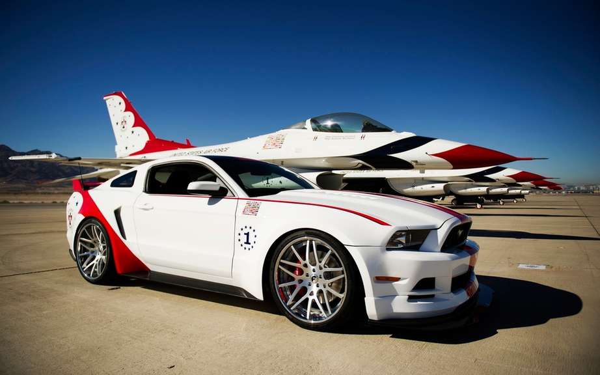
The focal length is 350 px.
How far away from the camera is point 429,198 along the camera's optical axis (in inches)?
1020

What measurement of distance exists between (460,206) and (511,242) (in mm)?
21222

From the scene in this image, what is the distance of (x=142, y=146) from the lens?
17.9 metres

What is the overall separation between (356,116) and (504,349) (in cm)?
828

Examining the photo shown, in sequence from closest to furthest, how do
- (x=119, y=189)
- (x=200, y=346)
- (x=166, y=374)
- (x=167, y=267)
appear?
(x=166, y=374), (x=200, y=346), (x=167, y=267), (x=119, y=189)

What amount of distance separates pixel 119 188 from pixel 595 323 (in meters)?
4.58

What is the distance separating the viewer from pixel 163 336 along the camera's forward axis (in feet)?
8.19

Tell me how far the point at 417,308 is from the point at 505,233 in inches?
297

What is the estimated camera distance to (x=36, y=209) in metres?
19.8

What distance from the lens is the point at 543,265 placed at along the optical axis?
4828mm

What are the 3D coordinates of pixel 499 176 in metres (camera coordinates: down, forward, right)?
(-0.66, 21.77, 12.31)

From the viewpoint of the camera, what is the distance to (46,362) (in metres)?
2.09

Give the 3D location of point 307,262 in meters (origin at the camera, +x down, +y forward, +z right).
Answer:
(0.55, 2.62, 0.06)

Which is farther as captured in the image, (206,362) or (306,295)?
(306,295)

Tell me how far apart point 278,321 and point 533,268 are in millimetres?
3774

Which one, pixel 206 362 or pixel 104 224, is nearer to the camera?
pixel 206 362

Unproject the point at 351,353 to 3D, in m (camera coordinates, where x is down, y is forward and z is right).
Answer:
(1.04, 2.21, 0.32)

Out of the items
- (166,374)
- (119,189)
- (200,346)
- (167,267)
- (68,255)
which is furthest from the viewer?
(68,255)

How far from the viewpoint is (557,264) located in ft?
16.1

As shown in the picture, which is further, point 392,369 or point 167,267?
point 167,267

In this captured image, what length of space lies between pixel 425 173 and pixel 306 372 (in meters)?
17.0

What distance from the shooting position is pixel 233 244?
2955 millimetres

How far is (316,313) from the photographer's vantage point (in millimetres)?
2598
